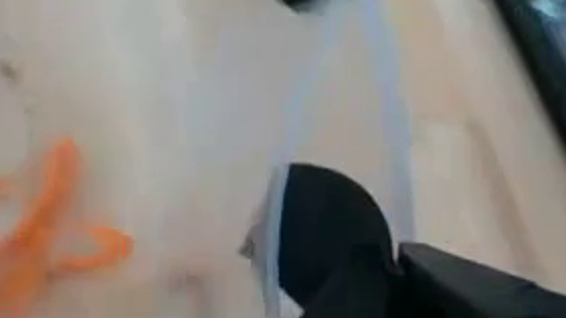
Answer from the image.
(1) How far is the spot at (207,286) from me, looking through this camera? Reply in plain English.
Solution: Its depth is about 301 millimetres.
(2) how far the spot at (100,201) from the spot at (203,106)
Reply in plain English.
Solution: My estimate is 77 millimetres.
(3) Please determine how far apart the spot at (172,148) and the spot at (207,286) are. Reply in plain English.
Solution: Close to 73 millimetres.
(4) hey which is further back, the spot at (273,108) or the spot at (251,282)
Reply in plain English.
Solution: The spot at (273,108) is more distant.
